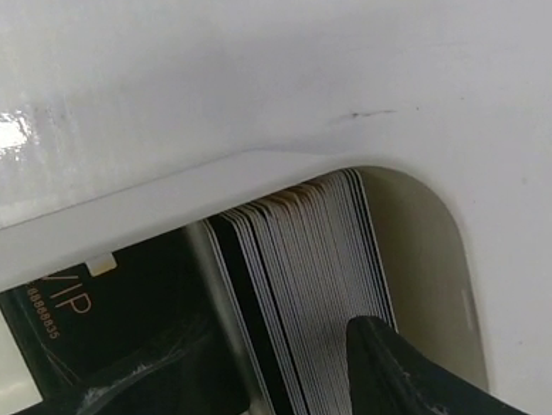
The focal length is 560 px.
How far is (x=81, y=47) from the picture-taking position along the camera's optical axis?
17.7cm

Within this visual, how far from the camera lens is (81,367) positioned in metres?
0.182

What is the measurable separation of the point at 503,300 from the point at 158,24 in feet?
0.601

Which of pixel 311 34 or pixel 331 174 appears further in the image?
pixel 311 34

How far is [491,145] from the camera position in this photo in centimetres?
23.2

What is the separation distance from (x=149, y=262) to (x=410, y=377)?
0.115 metres

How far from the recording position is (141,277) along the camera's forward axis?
7.29 inches

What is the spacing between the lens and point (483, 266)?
0.239 meters

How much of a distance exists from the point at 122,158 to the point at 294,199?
7.0cm

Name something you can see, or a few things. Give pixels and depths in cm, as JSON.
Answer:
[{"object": "credit cards", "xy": [301, 269], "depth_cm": 14.5}, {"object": "black card", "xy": [109, 311], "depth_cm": 18.3}]

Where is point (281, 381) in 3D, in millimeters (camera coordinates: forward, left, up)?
(148, -2, -47)

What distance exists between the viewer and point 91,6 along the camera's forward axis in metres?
0.177

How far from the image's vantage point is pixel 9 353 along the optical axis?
0.583ft

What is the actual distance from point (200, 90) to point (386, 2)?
0.253 ft

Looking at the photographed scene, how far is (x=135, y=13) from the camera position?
18.1 cm

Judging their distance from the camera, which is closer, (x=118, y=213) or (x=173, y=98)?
(x=118, y=213)

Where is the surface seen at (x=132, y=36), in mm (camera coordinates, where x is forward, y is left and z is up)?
(181, 45, 54)
